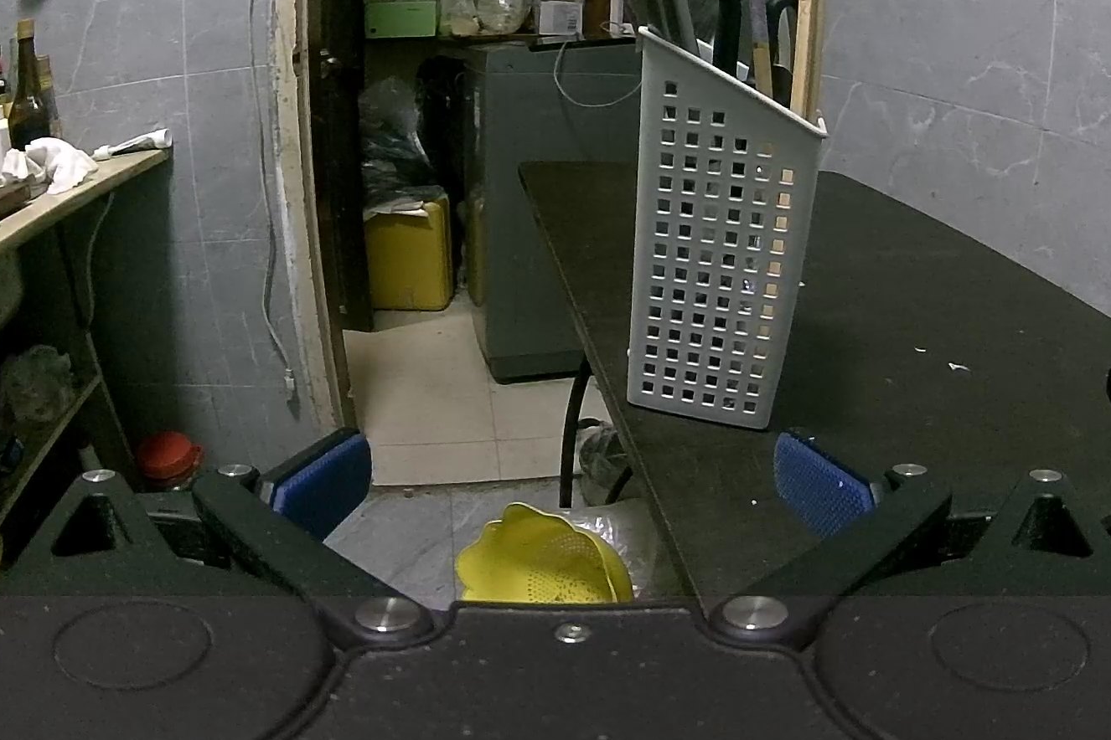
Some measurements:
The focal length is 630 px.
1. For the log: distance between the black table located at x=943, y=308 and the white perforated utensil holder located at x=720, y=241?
About 27.8 centimetres apart.
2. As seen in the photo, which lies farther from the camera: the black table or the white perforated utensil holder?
The black table is further.
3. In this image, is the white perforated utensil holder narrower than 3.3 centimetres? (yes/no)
no
